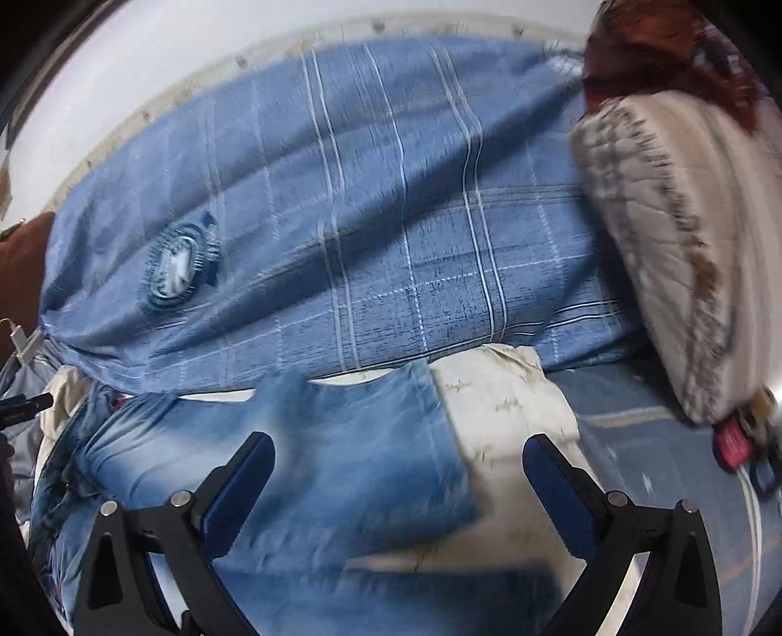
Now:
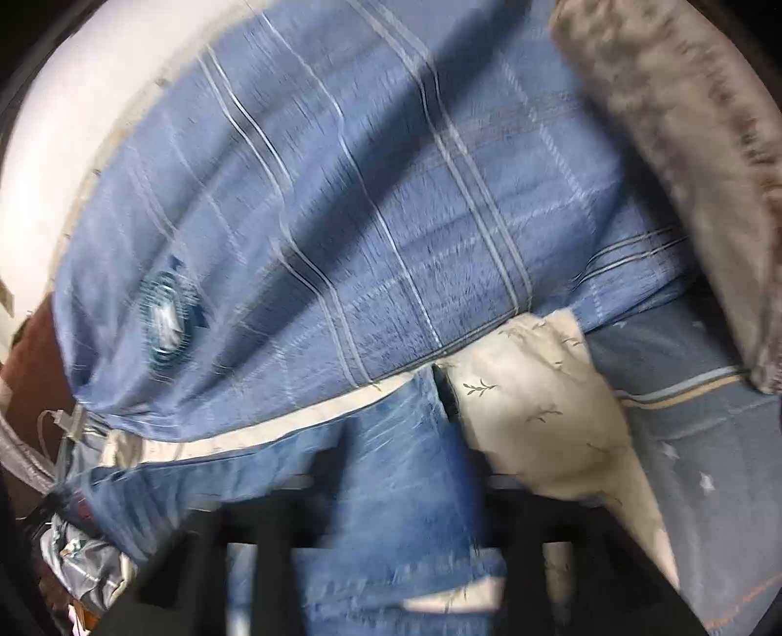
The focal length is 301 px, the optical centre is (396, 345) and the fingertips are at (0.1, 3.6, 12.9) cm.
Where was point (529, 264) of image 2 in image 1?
[509, 301]
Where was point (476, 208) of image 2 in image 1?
[479, 250]
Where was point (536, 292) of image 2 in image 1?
[509, 325]
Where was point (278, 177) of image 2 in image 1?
[334, 180]
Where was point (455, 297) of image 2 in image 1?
[447, 313]
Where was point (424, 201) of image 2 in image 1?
[442, 235]
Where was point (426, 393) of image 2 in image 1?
[418, 375]
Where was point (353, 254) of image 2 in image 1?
[374, 260]
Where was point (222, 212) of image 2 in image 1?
[273, 190]
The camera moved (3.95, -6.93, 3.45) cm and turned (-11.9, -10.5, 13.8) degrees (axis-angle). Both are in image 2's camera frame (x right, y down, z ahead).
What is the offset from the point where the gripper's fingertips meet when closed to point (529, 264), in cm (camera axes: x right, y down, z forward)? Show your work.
Same point in image 1: (509, 301)
Lens distortion: small
With the camera's turn undone = (509, 301) rotated by (11.9, 10.5, -13.8) degrees = (563, 189)
Parallax in y = 189 − 264 = -75 px
Pixels from centre = 189 − 345 = -156 px
Depth = (focal length × move down − pixels from centre × move ahead) / parallax = (301 × (-6.93) − (-156) × 3.45) / (-75) = (-2085.93 − (-538.2)) / (-75) = -1547.73 / (-75) = 20.6 cm
Right of the camera ≈ 10.1 cm
Down from the camera ≈ -6.1 cm
Offset = (right, down, depth) − fingertips = (10.1, -6.1, 20.6) − (0.1, 3.6, 12.9) = (10.0, -9.7, 7.7) cm
If I closed now, would that point be between the fingertips? no
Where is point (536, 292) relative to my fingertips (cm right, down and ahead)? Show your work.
Same point in image 1: (509, 325)
Lens distortion: small
With the camera's turn undone = (509, 325) rotated by (11.9, 10.5, -13.8) degrees = (567, 218)
Parallax in y = 218 − 292 = -74 px
Pixels from centre = 218 − 345 = -127 px
Depth = (focal length × move down − pixels from centre × move ahead) / parallax = (301 × (-6.93) − (-127) × 3.45) / (-74) = (-2085.93 − (-438.15)) / (-74) = -1647.78 / (-74) = 22.3 cm
Right of the camera ≈ 11.4 cm
Down from the camera ≈ -4.3 cm
Offset = (right, down, depth) − fingertips = (11.4, -4.3, 22.3) − (0.1, 3.6, 12.9) = (11.3, -7.9, 9.4) cm
If I closed now, would that point be between the fingertips? no
